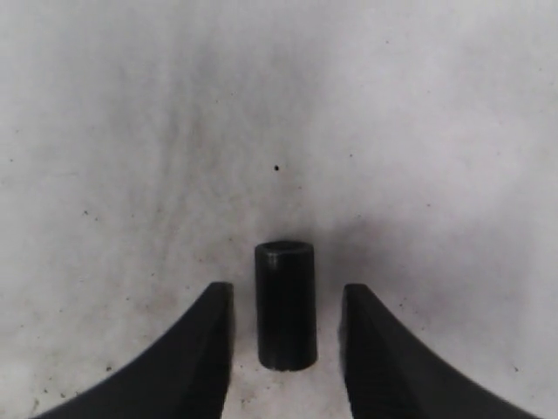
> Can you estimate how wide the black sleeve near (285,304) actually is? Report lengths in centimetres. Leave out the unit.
1.7
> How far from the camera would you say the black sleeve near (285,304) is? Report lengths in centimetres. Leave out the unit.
12.3
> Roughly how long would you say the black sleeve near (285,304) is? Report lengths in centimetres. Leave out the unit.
3.7
